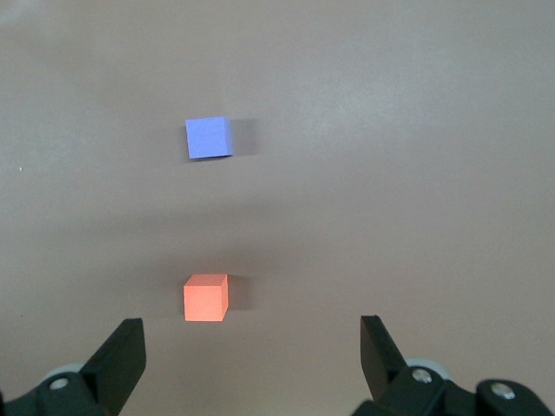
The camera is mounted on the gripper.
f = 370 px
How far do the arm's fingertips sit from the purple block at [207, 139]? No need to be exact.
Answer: 0.43 m.
